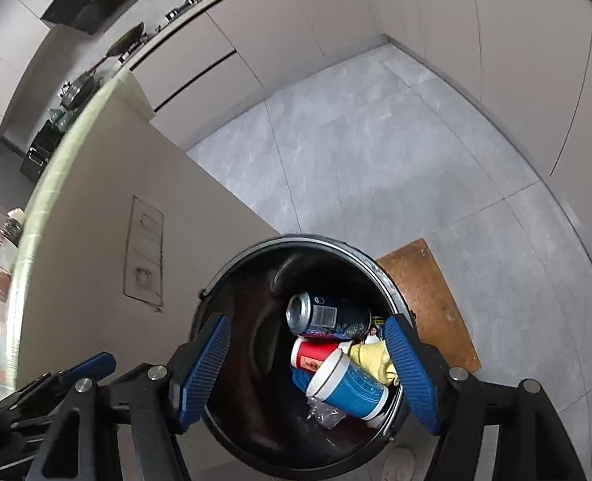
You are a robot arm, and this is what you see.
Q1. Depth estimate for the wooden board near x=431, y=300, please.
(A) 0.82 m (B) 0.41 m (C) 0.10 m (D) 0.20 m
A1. B

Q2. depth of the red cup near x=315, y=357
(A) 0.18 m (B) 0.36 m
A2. B

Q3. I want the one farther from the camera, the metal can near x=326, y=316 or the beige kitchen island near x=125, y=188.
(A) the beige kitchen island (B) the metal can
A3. A

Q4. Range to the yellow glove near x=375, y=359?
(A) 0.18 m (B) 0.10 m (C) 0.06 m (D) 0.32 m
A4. D

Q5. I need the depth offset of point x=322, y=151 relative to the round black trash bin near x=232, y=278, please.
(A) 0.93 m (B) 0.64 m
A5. A

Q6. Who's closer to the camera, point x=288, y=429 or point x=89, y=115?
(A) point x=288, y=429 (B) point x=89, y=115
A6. A

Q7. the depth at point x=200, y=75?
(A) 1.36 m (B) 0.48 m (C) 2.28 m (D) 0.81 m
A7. A

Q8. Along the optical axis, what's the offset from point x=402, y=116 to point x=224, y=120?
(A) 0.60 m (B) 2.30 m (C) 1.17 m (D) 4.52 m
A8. A

